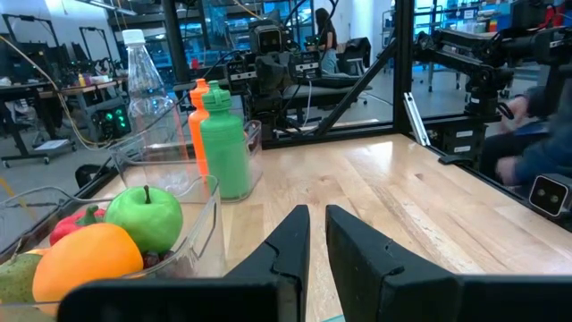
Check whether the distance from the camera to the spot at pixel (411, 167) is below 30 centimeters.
No
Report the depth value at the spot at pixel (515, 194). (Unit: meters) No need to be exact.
About 0.45 meters
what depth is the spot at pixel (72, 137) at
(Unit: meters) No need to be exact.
About 4.24 meters
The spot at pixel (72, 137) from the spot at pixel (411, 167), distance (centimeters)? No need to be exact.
About 503 centimeters
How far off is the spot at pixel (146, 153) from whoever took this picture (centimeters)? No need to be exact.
About 53 centimeters
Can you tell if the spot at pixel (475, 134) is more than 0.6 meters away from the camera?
Yes
